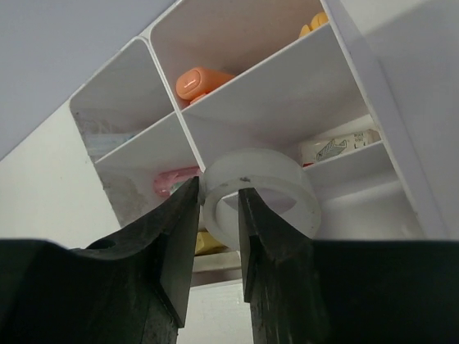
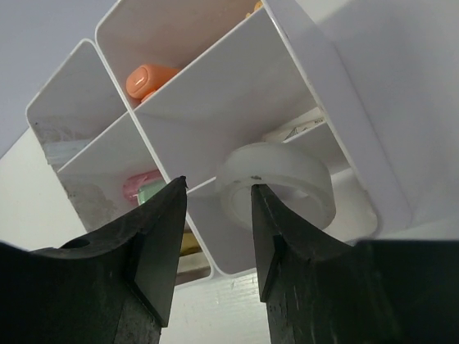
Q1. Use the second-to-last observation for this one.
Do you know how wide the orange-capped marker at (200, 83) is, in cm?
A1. I'd put it at 1.5 cm.

